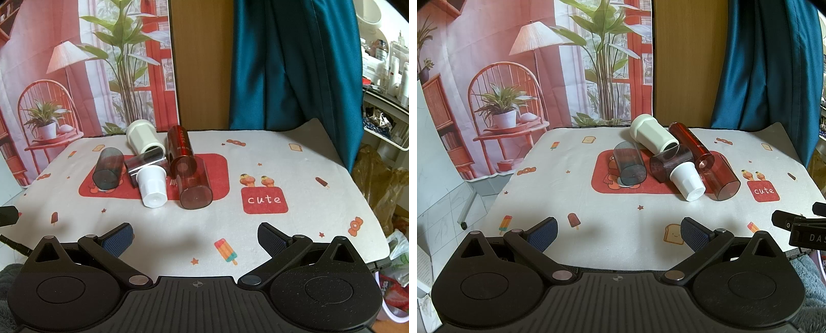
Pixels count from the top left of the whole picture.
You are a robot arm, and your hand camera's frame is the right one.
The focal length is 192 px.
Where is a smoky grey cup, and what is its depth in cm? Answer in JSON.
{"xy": [630, 164], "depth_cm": 40.2}
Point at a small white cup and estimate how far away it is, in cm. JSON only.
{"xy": [688, 179], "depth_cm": 36.9}
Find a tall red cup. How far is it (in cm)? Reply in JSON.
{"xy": [692, 146], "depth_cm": 45.8}
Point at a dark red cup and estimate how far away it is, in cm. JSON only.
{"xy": [722, 176], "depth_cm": 36.2}
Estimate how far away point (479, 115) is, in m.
0.722
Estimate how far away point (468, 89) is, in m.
0.625
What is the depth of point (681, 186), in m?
0.379
